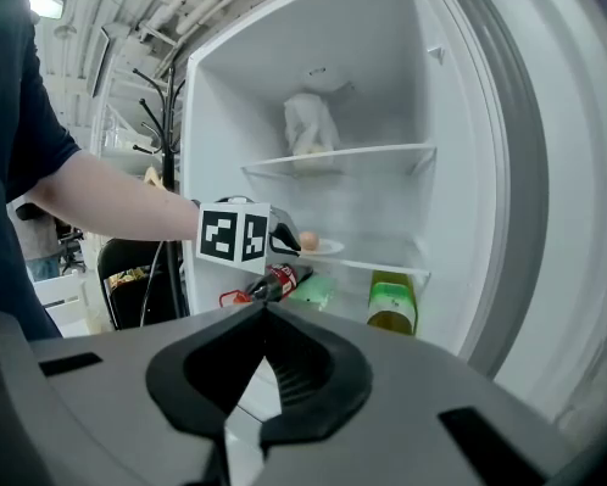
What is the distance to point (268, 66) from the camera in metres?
0.287

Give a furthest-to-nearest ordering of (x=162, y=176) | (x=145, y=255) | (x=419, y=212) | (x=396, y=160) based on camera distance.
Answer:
(x=145, y=255) > (x=162, y=176) > (x=419, y=212) > (x=396, y=160)

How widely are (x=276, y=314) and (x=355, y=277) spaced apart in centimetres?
55.6

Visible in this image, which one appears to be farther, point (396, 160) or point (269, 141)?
point (269, 141)

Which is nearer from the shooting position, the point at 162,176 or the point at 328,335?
the point at 328,335

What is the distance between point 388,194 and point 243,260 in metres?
0.496

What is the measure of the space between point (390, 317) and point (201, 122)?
528 millimetres

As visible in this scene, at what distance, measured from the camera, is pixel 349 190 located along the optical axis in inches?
22.89

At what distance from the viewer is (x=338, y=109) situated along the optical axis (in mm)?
475

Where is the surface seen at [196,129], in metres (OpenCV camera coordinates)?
(-0.212, -0.228, 0.289)

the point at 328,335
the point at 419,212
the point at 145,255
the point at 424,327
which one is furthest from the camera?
the point at 145,255

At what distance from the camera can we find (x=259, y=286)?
1.484 ft

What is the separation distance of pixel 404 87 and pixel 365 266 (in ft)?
1.475

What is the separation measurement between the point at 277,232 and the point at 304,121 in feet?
1.014

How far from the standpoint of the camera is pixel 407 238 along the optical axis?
525 millimetres

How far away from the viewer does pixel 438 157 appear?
0.243 meters

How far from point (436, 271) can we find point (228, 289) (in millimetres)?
429

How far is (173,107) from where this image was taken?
0.504m

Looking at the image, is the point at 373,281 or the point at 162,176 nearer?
the point at 373,281

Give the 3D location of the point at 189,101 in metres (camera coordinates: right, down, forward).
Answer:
(-0.228, -0.289, 0.264)

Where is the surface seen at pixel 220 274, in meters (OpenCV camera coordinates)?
(-0.193, 0.079, 0.405)

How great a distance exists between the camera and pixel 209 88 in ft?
0.930

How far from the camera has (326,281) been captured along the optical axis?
1.947 ft
